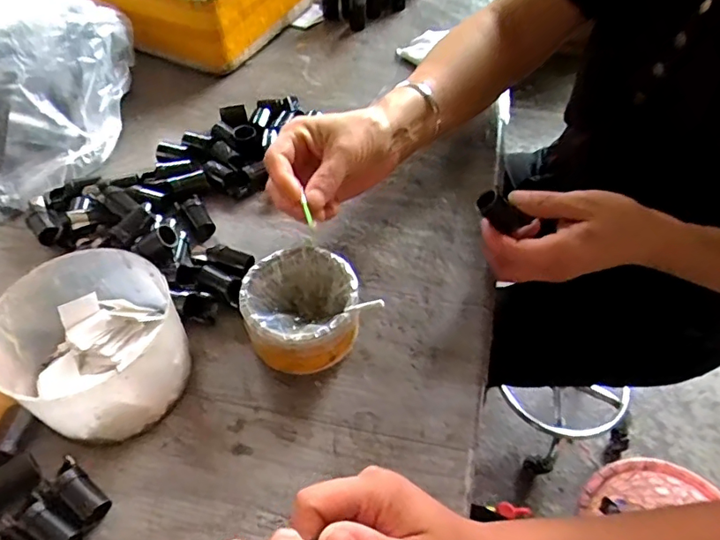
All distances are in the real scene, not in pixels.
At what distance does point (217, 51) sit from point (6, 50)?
223mm

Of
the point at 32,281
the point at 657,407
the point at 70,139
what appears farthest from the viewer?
the point at 657,407

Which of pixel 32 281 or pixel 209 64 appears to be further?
pixel 209 64

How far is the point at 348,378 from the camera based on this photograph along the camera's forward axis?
40.2 cm

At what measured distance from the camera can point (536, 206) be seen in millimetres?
418

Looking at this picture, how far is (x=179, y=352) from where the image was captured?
378 mm

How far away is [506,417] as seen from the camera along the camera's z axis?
3.766ft

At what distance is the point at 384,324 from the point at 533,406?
82.0 centimetres

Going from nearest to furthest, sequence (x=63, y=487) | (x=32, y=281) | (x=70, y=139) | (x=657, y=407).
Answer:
(x=63, y=487), (x=32, y=281), (x=70, y=139), (x=657, y=407)

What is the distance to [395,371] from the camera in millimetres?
406

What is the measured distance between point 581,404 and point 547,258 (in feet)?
2.90

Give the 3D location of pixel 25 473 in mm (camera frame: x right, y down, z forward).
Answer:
(-213, 130, 338)

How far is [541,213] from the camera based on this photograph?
42.1cm

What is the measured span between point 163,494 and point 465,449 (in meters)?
0.20

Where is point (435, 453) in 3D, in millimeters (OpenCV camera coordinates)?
(52, 127, 368)

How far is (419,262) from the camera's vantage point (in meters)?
0.47

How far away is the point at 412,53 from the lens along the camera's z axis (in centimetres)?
65.1

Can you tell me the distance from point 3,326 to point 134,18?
0.41m

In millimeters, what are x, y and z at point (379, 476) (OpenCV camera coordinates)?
(11, 111, 284)

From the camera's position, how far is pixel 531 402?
1.13 m

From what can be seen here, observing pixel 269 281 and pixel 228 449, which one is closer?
pixel 228 449

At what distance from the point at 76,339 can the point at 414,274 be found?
0.890 feet

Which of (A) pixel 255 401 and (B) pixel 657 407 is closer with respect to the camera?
(A) pixel 255 401
